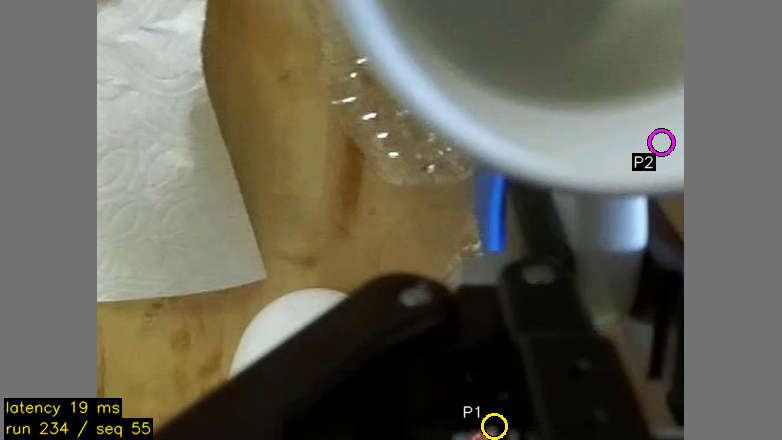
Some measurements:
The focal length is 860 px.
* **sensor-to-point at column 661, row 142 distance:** 130 mm.
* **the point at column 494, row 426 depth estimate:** 129 mm.
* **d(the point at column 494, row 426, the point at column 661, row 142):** 50 mm.
